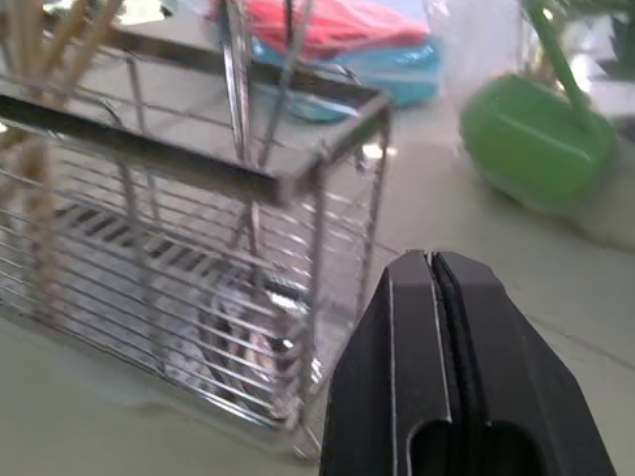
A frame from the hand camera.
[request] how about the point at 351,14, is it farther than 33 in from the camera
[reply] No.
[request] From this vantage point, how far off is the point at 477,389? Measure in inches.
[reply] 2 in.
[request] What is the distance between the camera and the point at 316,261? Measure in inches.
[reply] 7 in.
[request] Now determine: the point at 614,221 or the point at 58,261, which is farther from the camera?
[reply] The point at 614,221.
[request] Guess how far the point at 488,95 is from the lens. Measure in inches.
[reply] 14 in.
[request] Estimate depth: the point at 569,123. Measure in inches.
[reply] 13 in.
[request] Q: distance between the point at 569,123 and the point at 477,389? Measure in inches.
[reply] 13 in.
